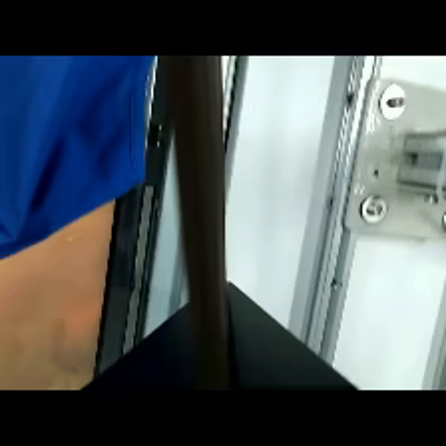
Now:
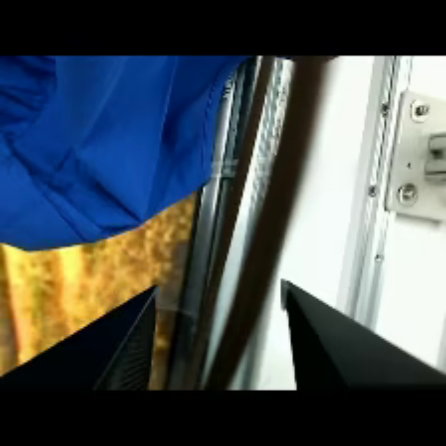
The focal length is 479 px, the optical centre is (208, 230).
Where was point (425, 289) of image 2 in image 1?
[399, 316]
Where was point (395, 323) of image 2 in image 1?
[358, 355]
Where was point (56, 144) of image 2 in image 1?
out of view
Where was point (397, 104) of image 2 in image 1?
[362, 95]
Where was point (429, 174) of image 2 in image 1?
[402, 184]
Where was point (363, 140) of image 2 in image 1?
[318, 142]
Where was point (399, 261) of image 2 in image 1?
[364, 285]
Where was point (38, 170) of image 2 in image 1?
out of view
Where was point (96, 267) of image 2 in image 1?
out of view
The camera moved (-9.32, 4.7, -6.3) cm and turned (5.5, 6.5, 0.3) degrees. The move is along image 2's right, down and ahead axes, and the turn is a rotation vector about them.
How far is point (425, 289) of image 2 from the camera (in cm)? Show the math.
In image 1: (399, 316)
Lens distortion: small
Corrected for the turn = (399, 316) rotated by (-5.5, -6.5, -0.3) degrees = (342, 359)
Shift in x = 342 - 425 = -83 px
Pixels from centre = 342 - 208 = 134 px
Depth = (focal length * move right - pixels from centre * move ahead) / shift = (479 * (-9.32) - 134 * (-6.3)) / (-83) = (-4464.28 - (-844.2)) / (-83) = -3620.08 / (-83) = 43.6 cm
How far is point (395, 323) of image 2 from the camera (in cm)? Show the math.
In image 1: (358, 355)
Lens distortion: small
Corrected for the turn = (358, 355) rotated by (-5.5, -6.5, -0.3) degrees = (304, 400)
Shift in x = 304 - 395 = -91 px
Pixels from centre = 304 - 208 = 96 px
Depth = (focal length * move right - pixels from centre * move ahead) / shift = (479 * (-9.32) - 96 * (-6.3)) / (-91) = (-4464.28 - (-604.8)) / (-91) = -3859.48 / (-91) = 42.4 cm
